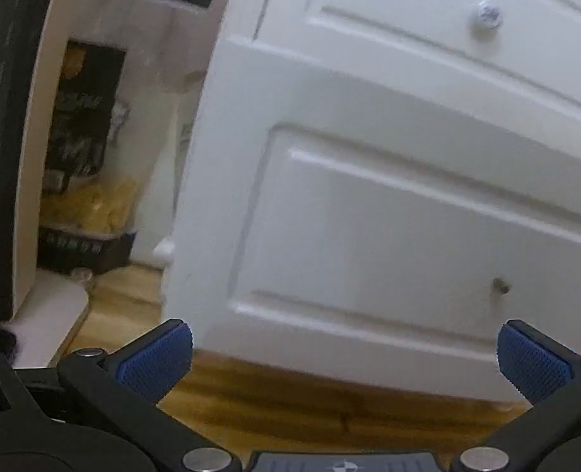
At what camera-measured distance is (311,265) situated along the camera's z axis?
26.9 cm

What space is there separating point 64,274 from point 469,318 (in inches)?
19.76

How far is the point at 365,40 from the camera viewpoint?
0.389m

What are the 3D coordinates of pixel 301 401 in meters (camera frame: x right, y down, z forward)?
(0.009, 0.178, 0.486)

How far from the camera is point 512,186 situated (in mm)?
252

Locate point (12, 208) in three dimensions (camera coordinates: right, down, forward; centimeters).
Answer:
(-25.0, -2.1, 37.0)

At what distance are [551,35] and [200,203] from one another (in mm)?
374

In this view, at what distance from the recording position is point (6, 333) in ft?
1.283

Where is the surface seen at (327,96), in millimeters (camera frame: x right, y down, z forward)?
(18, -72, 237)

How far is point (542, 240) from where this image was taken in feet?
0.860

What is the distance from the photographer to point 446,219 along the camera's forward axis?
0.847 ft

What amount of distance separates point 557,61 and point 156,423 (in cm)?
47.4

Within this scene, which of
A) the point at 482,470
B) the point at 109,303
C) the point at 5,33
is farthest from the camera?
the point at 109,303

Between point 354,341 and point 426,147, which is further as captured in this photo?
point 354,341

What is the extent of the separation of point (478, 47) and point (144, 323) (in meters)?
0.474

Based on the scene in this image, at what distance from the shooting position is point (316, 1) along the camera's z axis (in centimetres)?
38.0

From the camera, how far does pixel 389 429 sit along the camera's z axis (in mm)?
473

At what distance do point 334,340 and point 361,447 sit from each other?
0.727 ft

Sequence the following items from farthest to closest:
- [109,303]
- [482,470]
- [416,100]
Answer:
[109,303] > [416,100] > [482,470]

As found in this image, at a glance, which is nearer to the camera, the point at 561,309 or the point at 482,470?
the point at 482,470

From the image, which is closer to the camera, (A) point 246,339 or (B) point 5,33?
(A) point 246,339

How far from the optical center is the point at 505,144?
0.244 metres

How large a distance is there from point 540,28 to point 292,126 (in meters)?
0.313
